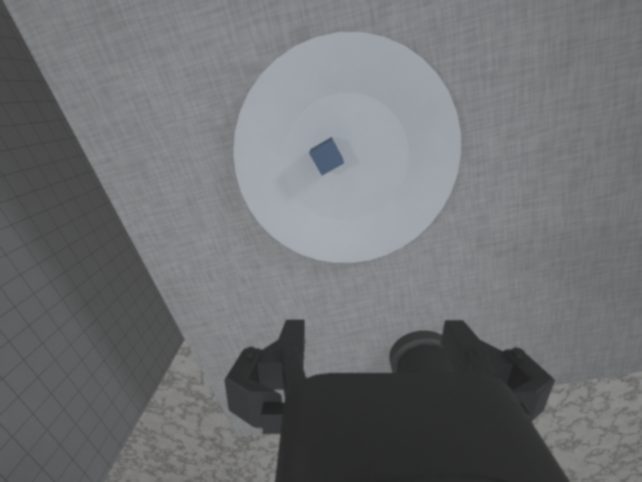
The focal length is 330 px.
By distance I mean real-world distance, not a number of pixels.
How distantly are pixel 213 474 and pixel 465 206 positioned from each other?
2.25 meters

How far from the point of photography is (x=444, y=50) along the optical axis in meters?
0.32

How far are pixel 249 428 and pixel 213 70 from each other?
20.53 inches

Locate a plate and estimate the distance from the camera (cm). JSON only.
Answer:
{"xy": [374, 139], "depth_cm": 35.3}

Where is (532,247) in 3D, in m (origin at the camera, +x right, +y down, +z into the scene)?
(0.256, 0.008, 0.405)

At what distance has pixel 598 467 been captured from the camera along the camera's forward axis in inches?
73.33

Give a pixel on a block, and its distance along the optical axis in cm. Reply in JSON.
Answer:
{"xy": [326, 156], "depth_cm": 33.5}

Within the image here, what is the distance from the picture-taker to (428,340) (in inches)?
17.42

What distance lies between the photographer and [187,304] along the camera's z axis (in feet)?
1.47

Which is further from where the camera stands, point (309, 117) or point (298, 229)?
point (298, 229)

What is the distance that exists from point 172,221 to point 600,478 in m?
2.69

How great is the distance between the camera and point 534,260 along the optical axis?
41.2 cm

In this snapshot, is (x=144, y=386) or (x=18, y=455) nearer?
(x=18, y=455)

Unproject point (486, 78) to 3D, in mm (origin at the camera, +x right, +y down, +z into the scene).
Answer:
(163, -160, 331)

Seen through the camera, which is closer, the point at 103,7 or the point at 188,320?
the point at 103,7

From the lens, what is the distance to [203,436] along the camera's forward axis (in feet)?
5.96

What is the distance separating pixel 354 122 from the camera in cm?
34.6

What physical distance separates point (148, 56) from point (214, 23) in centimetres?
7.3

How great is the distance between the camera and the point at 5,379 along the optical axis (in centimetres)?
45.2
